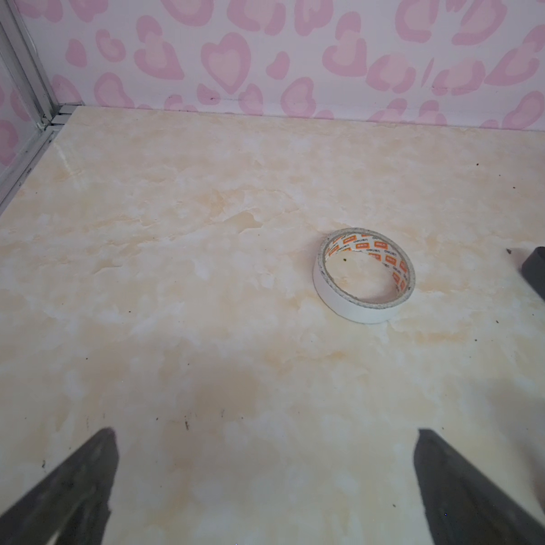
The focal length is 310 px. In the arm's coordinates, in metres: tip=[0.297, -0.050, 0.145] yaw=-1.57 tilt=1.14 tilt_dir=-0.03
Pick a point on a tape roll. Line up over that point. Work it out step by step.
Tape roll: at (363, 276)
Where the gripper would land: (248, 494)
Gap right in the picture ~ 0.114 m
Gap up in the picture ~ 0.169 m
Picture right, in the arm's axes = (cos(yaw), sin(yaw)) = (cos(-1.57), sin(-1.57)) = (0.001, -1.000)
Picture up, in the arm's axes = (-sin(yaw), cos(yaw)) = (1.000, 0.001)
Move = gap right * picture right + gap up * picture up = 0.114 * (0.001, -1.000) + 0.169 * (1.000, 0.001) = (0.169, -0.114) m
Target = tip + move = (0.297, -0.050) + (0.169, -0.114) = (0.466, -0.164) m
Distance to move = sqrt(0.169**2 + (-0.114)**2) = 0.204 m
Lined up before moving (within 0.02 m)? 0.204 >= 0.02, so no
